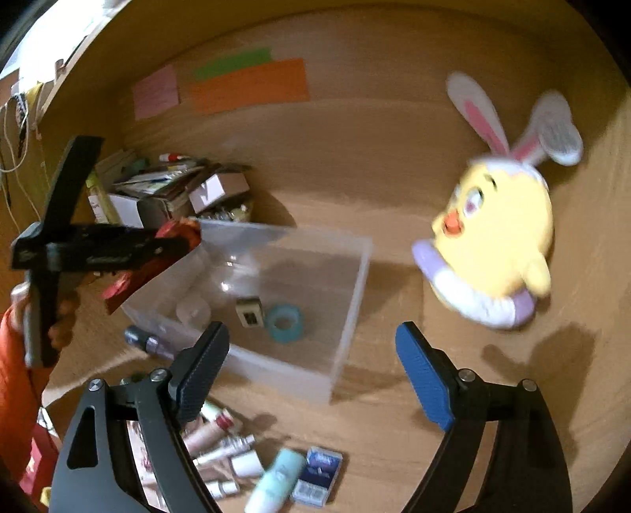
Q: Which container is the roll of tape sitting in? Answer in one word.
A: Bin
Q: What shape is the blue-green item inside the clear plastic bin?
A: It is a round ring with a hole in the middle.
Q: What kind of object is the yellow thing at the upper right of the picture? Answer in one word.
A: Plushie
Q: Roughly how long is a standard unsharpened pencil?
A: About 19 centimetres
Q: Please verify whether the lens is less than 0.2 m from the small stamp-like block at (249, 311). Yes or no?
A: No
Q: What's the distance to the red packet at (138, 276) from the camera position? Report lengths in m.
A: 0.171
